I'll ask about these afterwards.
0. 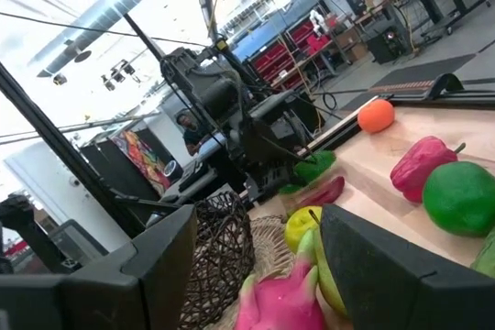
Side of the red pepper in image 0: right.
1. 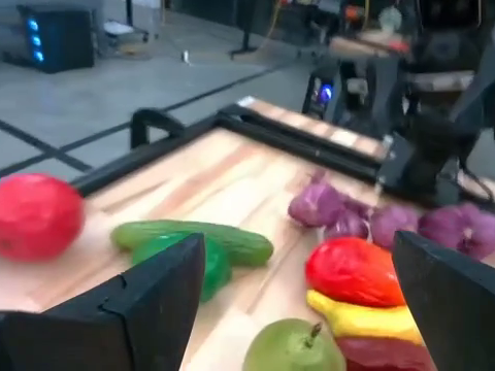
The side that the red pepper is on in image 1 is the right.
